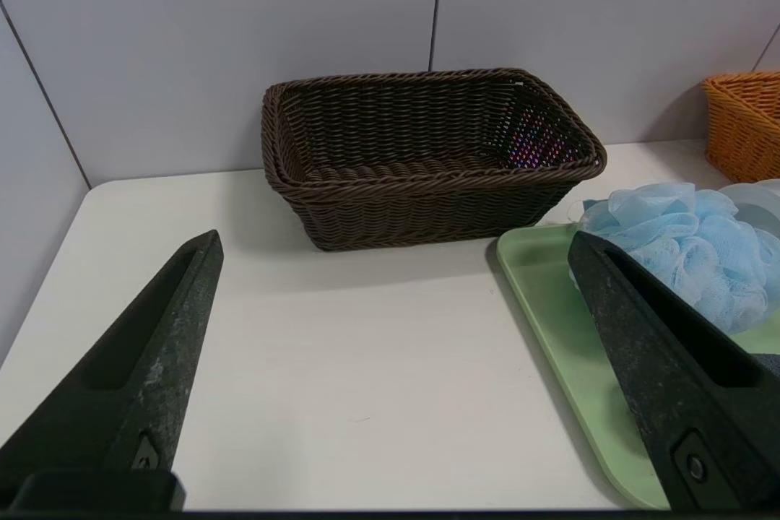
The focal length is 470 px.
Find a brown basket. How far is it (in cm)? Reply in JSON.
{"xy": [420, 157], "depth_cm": 56.0}
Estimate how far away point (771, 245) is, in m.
0.312
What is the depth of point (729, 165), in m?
0.534
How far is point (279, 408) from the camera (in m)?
0.339
